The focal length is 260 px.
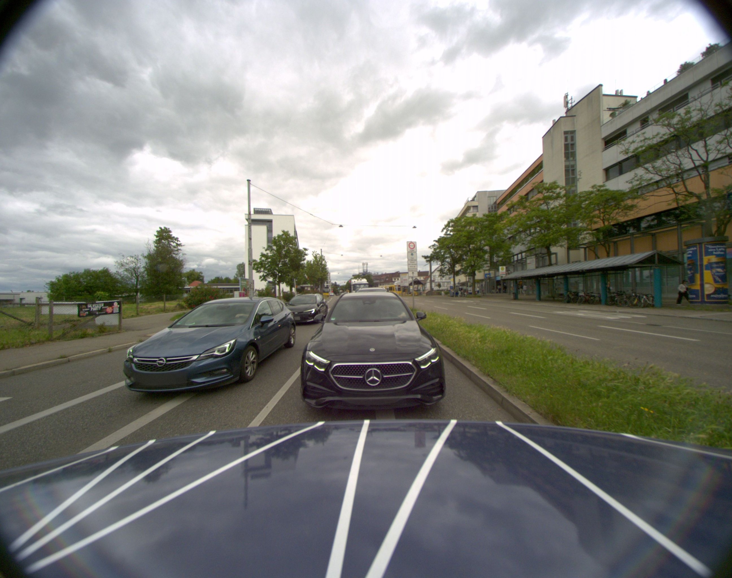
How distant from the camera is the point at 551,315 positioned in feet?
54.5

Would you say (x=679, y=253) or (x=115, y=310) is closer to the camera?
(x=115, y=310)

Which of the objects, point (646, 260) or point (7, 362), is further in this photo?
point (646, 260)

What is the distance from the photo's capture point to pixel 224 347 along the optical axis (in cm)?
411

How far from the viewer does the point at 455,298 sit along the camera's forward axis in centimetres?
3927

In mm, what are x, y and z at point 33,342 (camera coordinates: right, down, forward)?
(-9924, 1488, 7629)

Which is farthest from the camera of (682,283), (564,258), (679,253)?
(564,258)

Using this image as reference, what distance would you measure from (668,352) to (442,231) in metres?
36.0

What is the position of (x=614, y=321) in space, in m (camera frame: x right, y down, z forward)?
(12.78, 1.56, 13.32)

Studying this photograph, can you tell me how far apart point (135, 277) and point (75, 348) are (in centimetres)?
4908

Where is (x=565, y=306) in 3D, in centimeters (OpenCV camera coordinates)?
(1625, 119, 2109)

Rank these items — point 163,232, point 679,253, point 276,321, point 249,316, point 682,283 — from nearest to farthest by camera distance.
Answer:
1. point 249,316
2. point 276,321
3. point 682,283
4. point 679,253
5. point 163,232

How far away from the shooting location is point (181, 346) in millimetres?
4007

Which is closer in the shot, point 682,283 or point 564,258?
point 682,283

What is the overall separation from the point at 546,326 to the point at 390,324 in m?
9.88

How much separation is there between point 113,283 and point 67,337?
43262 millimetres

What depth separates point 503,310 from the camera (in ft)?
64.8

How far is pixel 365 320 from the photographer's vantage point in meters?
5.66

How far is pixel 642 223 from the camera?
2806 cm

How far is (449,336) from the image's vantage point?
6.83 metres

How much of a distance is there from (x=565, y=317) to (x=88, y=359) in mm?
20715

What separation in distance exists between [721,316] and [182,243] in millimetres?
72975

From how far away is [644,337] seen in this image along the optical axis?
8.91 metres
